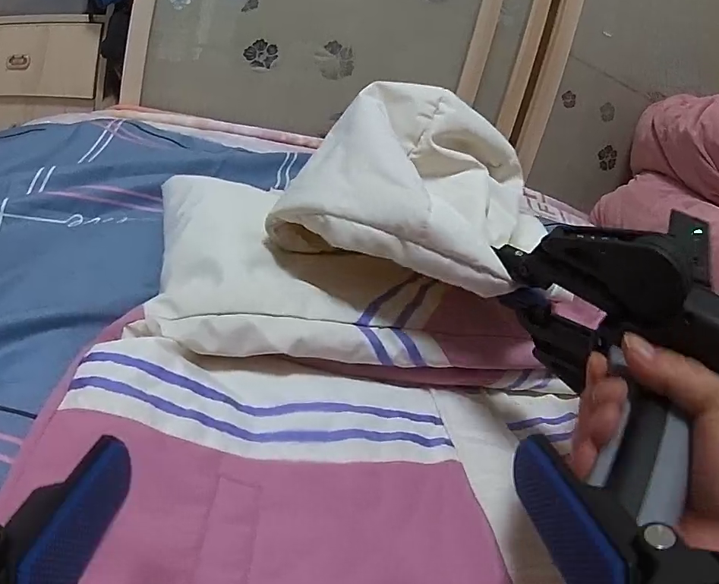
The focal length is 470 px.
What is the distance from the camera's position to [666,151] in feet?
2.97

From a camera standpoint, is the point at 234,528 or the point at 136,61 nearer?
the point at 234,528

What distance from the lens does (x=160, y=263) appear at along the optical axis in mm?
372

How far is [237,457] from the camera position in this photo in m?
0.23

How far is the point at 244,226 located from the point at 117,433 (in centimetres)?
19.7

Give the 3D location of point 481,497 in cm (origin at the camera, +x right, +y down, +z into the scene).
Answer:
(7.7, 12.4, 25.9)

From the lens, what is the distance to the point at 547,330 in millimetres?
288

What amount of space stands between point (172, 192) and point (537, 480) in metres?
0.39

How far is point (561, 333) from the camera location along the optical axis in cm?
28.1

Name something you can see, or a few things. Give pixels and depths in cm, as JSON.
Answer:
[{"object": "hood", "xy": [397, 187], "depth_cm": 28.4}, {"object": "padded jacket", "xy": [291, 506], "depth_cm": 21.6}]

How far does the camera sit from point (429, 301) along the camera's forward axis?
1.118 ft

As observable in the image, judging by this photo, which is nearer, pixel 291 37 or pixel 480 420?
pixel 480 420

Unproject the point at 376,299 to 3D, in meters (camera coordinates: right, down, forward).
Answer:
(0.012, 0.005, 0.327)

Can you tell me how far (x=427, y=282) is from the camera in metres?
0.35

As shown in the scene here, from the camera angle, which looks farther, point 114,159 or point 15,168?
point 114,159

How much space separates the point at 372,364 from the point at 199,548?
18.8 centimetres

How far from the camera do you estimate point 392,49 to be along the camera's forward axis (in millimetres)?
980

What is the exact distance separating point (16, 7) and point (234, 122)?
0.70 meters
